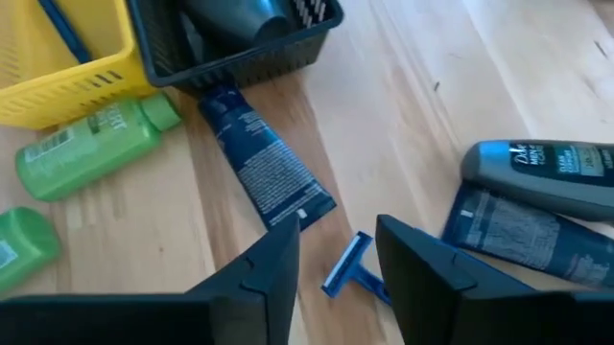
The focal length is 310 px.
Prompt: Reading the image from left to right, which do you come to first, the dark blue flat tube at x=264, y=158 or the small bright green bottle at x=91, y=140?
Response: the small bright green bottle

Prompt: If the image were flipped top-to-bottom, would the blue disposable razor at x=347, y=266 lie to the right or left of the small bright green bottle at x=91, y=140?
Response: right

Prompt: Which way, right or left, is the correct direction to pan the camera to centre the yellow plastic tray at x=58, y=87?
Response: left

